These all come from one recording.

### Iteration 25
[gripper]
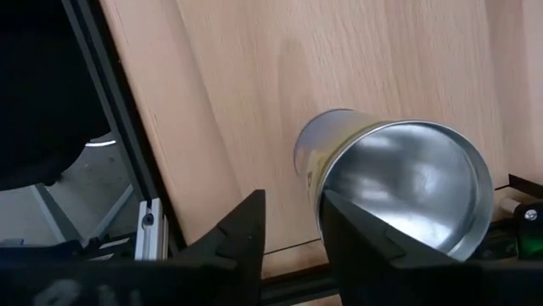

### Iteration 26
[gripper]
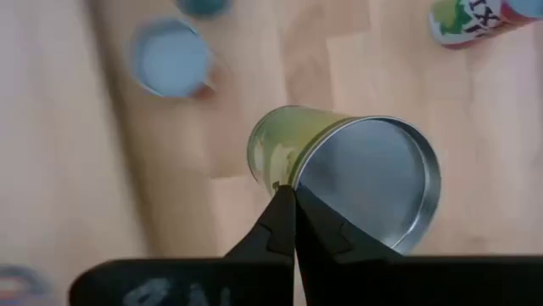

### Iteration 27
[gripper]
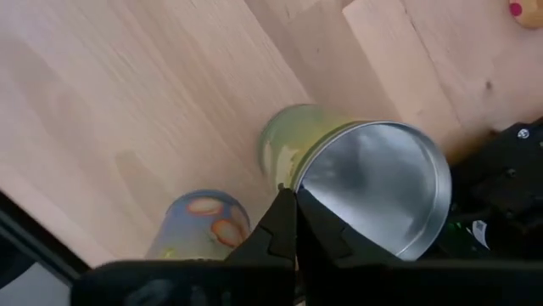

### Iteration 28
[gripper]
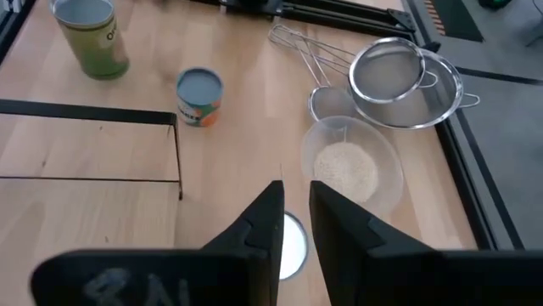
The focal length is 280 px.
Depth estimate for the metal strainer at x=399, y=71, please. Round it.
19 inches.
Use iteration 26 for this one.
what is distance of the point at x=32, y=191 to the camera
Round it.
9 inches.
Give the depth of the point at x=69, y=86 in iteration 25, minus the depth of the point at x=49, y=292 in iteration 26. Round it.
6 inches.
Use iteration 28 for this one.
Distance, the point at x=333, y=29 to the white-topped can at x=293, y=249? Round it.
20 inches.
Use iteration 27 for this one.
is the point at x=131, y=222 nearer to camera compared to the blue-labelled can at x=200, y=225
No.
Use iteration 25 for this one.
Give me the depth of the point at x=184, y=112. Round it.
9 inches.
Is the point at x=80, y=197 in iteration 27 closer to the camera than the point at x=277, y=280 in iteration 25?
Yes.
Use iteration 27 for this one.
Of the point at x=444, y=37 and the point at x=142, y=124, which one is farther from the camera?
The point at x=444, y=37.
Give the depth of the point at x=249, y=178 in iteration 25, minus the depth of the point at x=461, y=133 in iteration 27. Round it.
-2 inches.
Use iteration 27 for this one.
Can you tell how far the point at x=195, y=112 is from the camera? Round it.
7 inches.
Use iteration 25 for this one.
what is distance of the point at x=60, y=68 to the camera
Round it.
15 inches.
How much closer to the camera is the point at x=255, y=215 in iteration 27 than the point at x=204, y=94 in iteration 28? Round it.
6 inches.
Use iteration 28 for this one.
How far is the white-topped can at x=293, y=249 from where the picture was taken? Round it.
10 inches.
